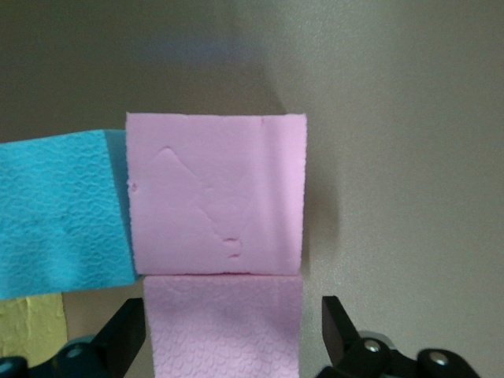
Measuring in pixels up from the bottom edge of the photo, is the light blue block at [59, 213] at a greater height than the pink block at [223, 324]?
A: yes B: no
A
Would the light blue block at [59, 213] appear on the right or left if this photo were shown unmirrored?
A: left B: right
A
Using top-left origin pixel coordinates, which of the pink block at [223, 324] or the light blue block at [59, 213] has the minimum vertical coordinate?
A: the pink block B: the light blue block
B
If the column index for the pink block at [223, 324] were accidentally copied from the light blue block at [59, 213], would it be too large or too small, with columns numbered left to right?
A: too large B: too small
B
